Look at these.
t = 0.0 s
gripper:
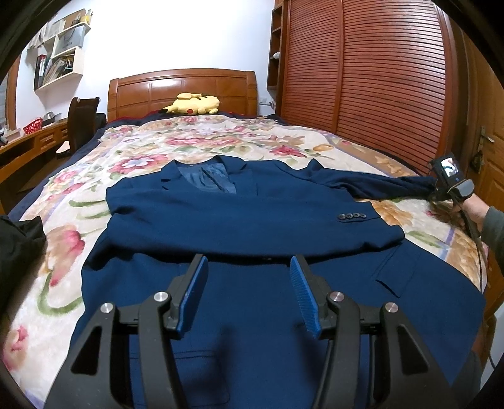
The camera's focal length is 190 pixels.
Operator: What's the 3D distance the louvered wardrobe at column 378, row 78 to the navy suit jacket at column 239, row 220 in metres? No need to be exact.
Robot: 1.01 meters
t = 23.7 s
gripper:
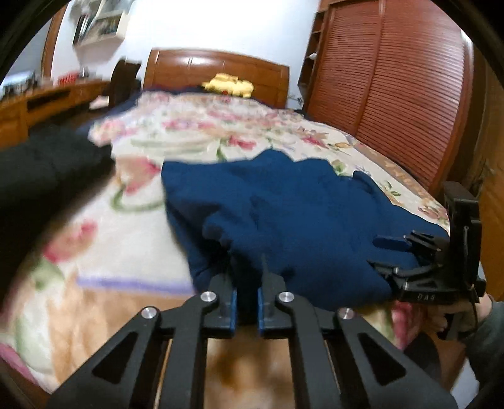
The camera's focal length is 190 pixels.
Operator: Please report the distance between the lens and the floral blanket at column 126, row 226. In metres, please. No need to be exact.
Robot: 0.20 meters
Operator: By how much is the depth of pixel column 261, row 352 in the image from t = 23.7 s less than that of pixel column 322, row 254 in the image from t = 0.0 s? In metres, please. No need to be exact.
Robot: 0.11 meters
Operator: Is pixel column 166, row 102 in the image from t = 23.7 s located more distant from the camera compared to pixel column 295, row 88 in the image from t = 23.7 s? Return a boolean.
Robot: false
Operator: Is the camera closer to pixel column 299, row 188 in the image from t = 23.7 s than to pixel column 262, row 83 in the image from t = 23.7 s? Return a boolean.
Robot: true
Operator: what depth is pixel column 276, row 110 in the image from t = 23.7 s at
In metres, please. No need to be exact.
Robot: 1.56 meters
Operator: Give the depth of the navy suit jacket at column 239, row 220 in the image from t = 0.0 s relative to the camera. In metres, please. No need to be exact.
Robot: 0.27 meters
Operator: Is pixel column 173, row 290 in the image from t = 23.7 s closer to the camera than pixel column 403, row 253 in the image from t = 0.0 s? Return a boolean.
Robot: true
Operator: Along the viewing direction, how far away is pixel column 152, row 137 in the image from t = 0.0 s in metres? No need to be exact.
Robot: 0.91 meters
